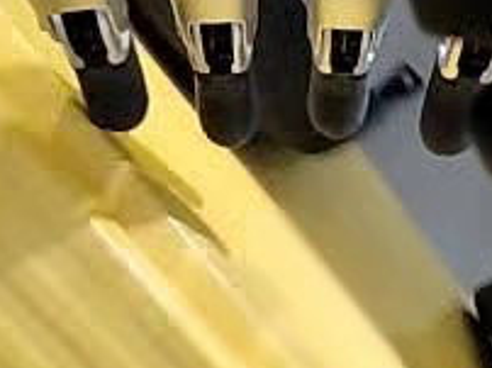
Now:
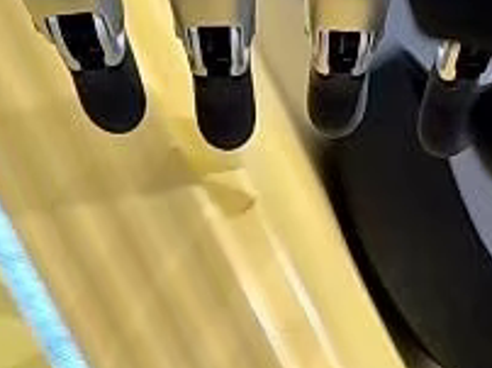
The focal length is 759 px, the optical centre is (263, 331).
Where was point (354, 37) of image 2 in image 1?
on the gripper
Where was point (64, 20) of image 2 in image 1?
on the gripper
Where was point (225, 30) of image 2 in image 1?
on the gripper
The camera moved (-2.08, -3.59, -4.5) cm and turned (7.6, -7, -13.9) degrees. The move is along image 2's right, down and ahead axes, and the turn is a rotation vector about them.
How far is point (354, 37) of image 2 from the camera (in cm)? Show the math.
Match in image 1: it moves with the camera, so can't triangulate
Estimated depth ≈ 14.2 cm
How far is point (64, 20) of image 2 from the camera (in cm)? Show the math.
Match in image 1: it moves with the camera, so can't triangulate
Estimated depth ≈ 12.6 cm
